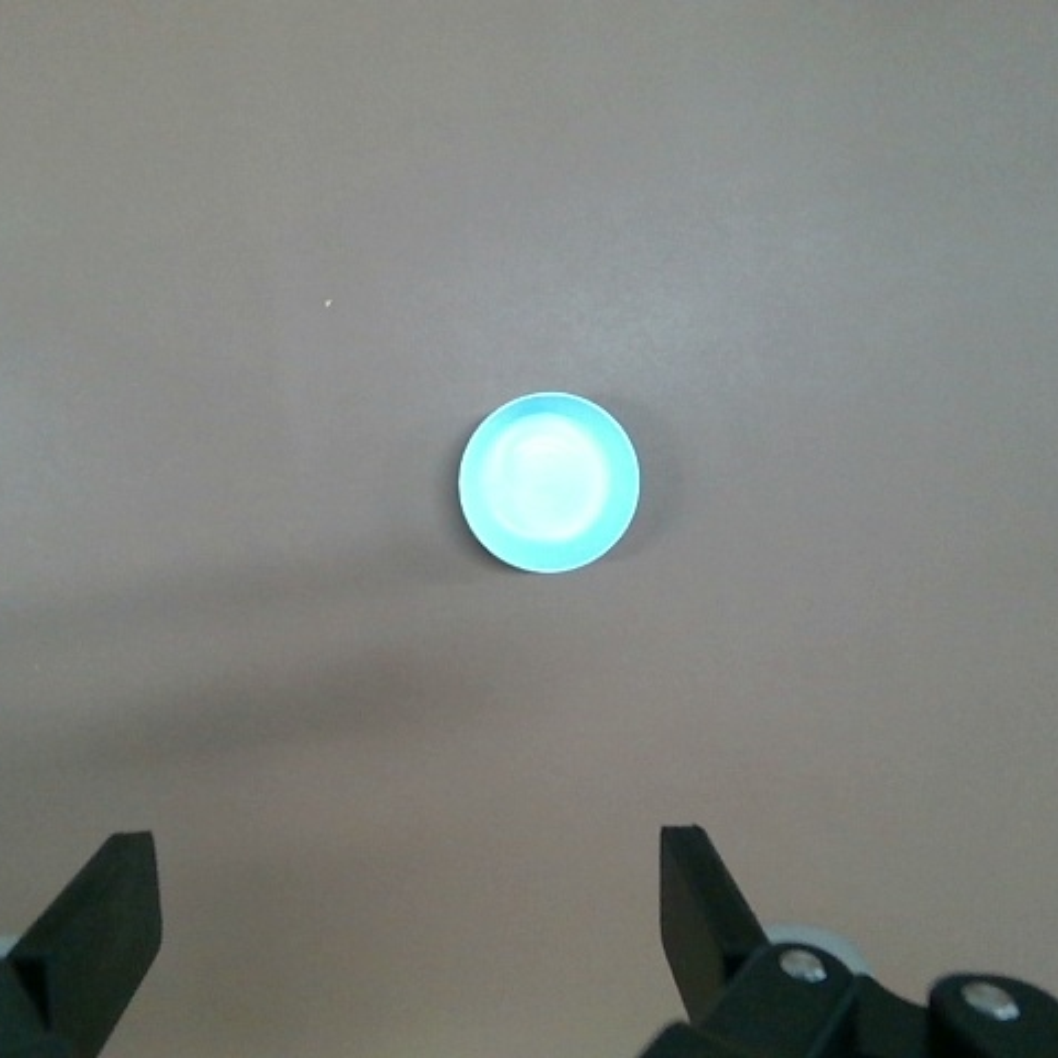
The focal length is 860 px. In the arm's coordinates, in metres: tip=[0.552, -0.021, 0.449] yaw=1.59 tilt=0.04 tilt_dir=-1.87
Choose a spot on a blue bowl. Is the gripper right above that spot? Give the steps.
Blue bowl: at (552, 486)
Spot straight below the gripper: (470, 550)
Gap right in the image: about 0.057 m
Gap up in the image: about 0.046 m
Image right, in the arm's axes = (cos(yaw), sin(yaw)) = (cos(1.59), sin(1.59)) = (-0.019, 1.000)
Image up, in the arm's axes = (-sin(yaw), cos(yaw)) = (-1.000, -0.019)
Move = gap right * image right + gap up * image up = 0.057 * (-0.019, 1.000) + 0.046 * (-1.000, -0.019) = (-0.047, 0.056) m
Goal = tip + move = (0.552, -0.021) + (-0.047, 0.056) = (0.505, 0.035) m
Length of the move = sqrt((-0.047)^2 + 0.056^2) = 0.073 m
Lined up (within 0.02 m)? 0.073 >= 0.02, so no
